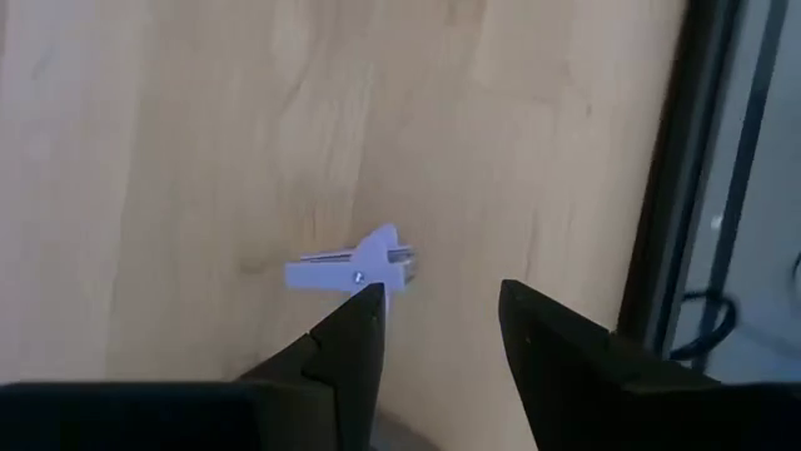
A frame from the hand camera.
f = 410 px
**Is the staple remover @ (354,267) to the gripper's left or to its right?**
left

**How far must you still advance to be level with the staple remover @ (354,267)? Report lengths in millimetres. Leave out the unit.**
46

